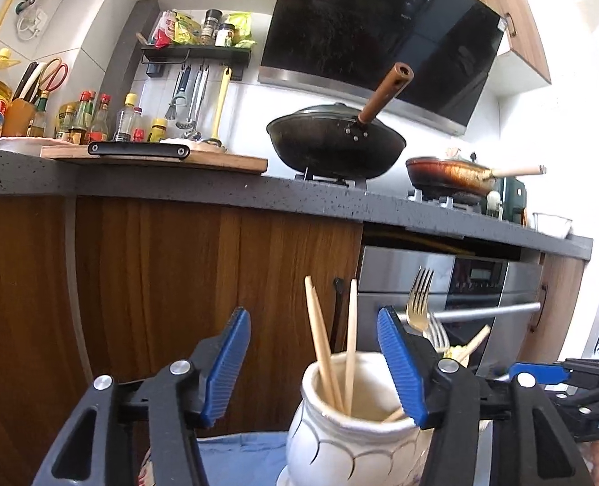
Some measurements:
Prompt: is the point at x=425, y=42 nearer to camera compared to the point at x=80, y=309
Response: No

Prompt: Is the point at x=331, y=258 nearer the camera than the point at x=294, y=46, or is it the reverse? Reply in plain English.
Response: The point at x=331, y=258, I think.

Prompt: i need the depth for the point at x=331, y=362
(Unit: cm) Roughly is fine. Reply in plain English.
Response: Its depth is about 17 centimeters.

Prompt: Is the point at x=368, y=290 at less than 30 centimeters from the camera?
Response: No

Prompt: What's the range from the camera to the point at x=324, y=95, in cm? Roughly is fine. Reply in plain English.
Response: Roughly 92 centimeters.

